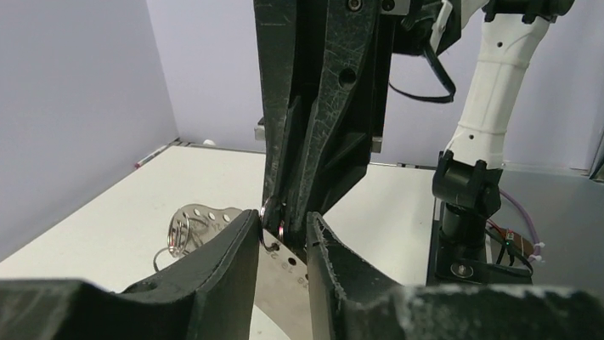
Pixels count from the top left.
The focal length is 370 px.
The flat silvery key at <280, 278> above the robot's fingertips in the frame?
no

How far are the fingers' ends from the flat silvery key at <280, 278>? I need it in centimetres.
3.1 cm

